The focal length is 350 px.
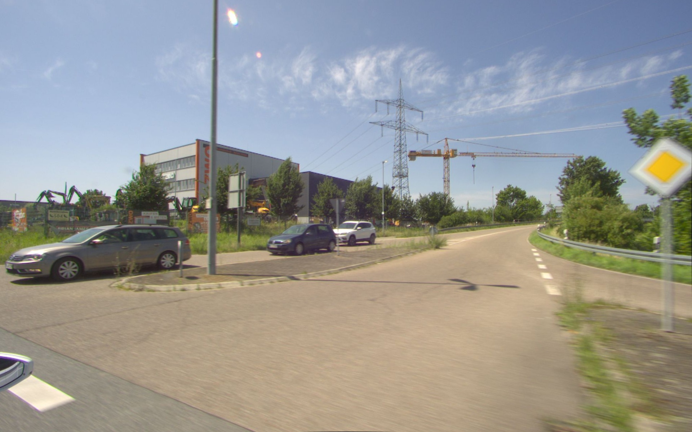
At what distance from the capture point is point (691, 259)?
38.1 ft

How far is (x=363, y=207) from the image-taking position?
50524 mm

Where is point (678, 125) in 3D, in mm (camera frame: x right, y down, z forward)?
(13063, -3690, 13915)

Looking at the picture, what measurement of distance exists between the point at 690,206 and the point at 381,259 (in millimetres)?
12184

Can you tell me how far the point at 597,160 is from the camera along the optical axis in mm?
56118

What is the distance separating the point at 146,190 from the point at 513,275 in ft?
85.1

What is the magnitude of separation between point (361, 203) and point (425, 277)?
40.4 m

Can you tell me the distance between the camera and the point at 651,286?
34.0 ft

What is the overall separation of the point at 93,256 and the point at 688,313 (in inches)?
552

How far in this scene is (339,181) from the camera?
60803 millimetres

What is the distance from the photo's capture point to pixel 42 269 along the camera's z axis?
29.1 feet

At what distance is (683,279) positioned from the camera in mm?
11160

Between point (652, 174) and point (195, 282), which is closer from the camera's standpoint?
point (652, 174)

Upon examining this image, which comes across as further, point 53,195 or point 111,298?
point 53,195

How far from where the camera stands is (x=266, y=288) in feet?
28.2

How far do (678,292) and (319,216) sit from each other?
120 ft

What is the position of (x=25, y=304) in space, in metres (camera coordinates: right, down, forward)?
(-5.98, 1.46, 6.60)

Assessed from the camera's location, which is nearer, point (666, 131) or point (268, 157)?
point (666, 131)

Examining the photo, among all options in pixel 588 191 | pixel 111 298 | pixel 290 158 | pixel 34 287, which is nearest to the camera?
pixel 111 298

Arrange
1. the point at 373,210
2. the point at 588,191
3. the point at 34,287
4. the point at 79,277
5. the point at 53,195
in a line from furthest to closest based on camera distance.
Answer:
1. the point at 53,195
2. the point at 373,210
3. the point at 588,191
4. the point at 79,277
5. the point at 34,287

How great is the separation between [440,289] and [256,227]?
33146 mm

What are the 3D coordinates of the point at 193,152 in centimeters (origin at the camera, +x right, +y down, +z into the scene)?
(-2399, -1063, 5559)

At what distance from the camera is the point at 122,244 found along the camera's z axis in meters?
10.4
